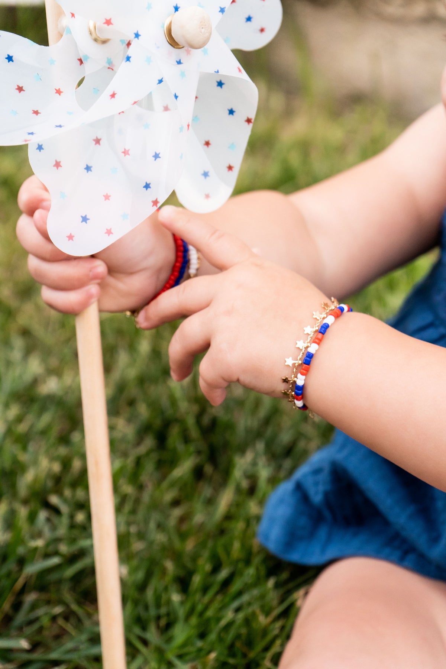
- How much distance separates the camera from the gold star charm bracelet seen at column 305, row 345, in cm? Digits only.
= 44.8
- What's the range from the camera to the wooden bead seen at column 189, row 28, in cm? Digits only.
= 41.1
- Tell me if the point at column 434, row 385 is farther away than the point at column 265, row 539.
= no
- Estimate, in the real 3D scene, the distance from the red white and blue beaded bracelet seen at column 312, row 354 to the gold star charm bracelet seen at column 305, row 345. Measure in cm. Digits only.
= 0.5
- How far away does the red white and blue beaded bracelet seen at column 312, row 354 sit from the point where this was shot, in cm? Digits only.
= 44.5
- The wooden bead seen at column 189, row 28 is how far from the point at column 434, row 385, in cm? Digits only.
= 16.8
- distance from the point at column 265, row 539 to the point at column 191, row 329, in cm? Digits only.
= 17.2
